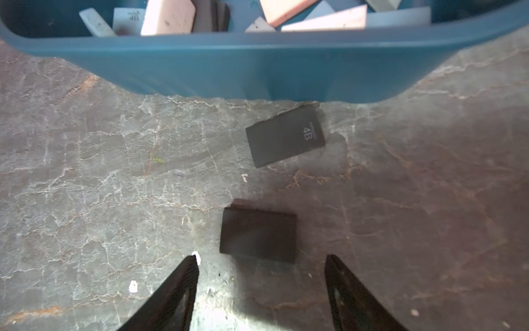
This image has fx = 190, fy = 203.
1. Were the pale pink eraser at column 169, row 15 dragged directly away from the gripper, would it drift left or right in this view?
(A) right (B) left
B
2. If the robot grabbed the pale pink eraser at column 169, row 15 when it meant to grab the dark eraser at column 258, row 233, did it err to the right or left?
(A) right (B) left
B
